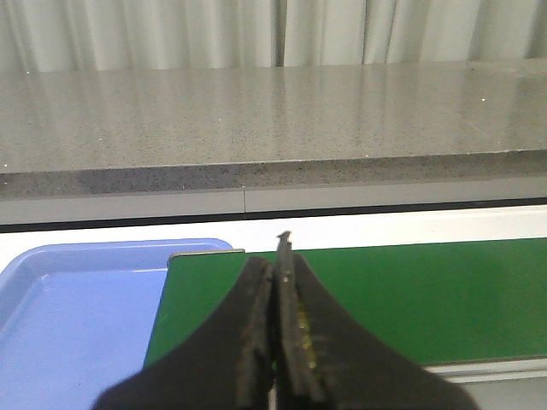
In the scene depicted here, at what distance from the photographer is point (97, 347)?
417mm

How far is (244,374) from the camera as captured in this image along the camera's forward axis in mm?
64

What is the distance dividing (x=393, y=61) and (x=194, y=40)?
54.2 centimetres

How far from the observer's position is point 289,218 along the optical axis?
0.627m

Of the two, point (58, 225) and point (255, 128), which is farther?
point (255, 128)

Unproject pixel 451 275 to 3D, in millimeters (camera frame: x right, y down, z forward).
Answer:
(168, 85, 400)

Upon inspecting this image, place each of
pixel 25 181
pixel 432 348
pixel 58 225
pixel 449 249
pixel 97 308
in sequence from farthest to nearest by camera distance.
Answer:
1. pixel 58 225
2. pixel 25 181
3. pixel 97 308
4. pixel 449 249
5. pixel 432 348

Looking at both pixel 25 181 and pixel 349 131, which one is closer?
pixel 25 181

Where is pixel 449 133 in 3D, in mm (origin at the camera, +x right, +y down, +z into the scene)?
(275, -82, 662)

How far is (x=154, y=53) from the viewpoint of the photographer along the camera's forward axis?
1.105 metres

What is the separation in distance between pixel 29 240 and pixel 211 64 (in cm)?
70.0

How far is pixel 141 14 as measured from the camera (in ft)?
3.529

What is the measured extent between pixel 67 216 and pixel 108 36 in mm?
664

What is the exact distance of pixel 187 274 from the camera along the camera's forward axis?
1.342ft

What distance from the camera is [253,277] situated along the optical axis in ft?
0.337

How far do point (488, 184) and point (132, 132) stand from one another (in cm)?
56.1

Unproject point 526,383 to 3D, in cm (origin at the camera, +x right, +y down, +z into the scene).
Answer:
(19.9, 15.6, 33.2)

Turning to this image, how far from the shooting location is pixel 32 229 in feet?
2.001

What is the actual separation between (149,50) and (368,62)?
58.9 centimetres

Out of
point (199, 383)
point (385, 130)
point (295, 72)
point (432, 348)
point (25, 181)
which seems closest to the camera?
point (199, 383)

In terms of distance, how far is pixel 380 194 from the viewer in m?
0.617

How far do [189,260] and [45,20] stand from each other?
3.025 ft
